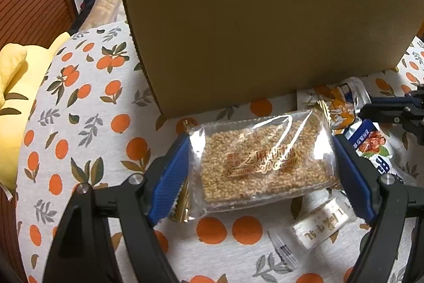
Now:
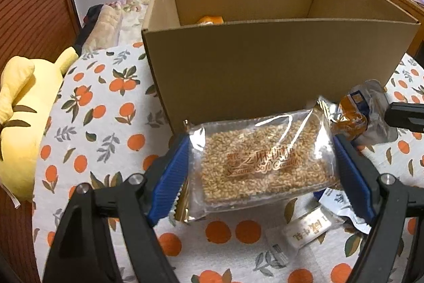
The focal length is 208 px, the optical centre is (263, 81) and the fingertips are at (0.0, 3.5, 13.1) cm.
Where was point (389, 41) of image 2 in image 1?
[403, 16]
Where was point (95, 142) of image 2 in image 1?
[77, 125]
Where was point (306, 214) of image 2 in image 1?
[320, 207]
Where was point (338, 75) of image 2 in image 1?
[349, 48]
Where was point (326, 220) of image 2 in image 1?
[342, 214]
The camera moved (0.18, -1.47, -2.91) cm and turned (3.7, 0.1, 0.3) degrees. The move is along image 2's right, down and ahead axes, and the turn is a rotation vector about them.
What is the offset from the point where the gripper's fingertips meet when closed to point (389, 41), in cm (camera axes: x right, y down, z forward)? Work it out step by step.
In image 1: (403, 16)
Lens distortion: too large to triangulate
Depth by eye ≈ 20.4 cm
Right of the camera ≈ 14.5 cm
Down from the camera ≈ -4.6 cm
Offset = (right, down, depth) − fingertips = (14.5, -4.6, 20.4) − (0.0, 3.5, 13.1) = (14.5, -8.1, 7.3) cm
Between the fingers? no
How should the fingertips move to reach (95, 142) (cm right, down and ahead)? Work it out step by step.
In image 1: (77, 125)
Lens distortion: too large to triangulate
Depth by eye ≈ 16.5 cm
Right of the camera ≈ -18.5 cm
Down from the camera ≈ 6.8 cm
Offset = (right, down, depth) − fingertips = (-18.5, 6.8, 16.5) − (0.0, 3.5, 13.1) = (-18.5, 3.3, 3.4) cm
Between the fingers? no
